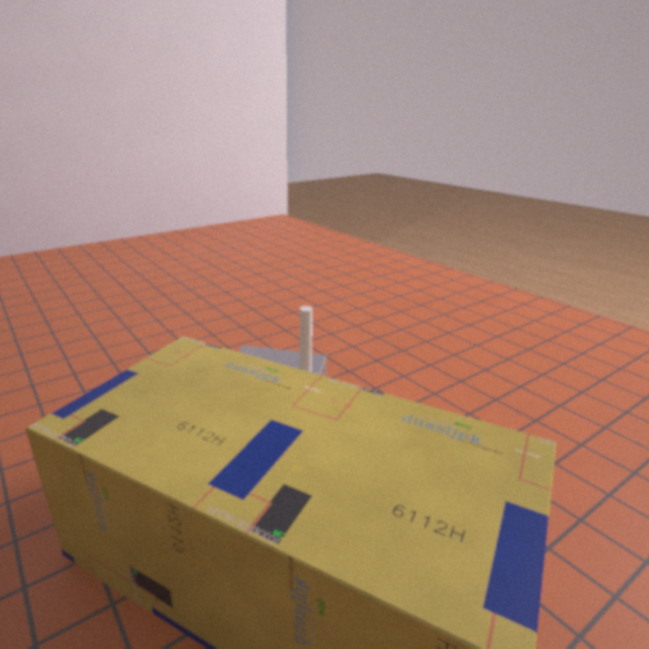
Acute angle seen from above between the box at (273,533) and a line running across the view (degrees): 26
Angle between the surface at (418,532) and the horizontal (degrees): 0
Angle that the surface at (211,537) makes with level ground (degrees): 90
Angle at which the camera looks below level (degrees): 25
